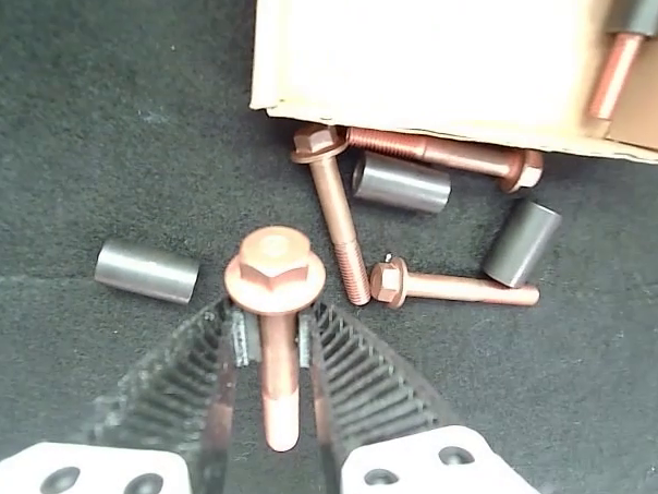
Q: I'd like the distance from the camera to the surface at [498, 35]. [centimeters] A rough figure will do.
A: 16 centimeters
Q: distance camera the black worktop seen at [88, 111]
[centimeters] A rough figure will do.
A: 16 centimeters
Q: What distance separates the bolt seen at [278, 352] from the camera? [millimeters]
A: 124 millimeters
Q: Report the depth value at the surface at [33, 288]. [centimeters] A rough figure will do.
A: 18 centimeters
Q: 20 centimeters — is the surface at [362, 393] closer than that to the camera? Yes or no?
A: yes
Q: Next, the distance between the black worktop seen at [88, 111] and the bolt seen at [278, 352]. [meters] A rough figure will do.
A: 0.10 meters
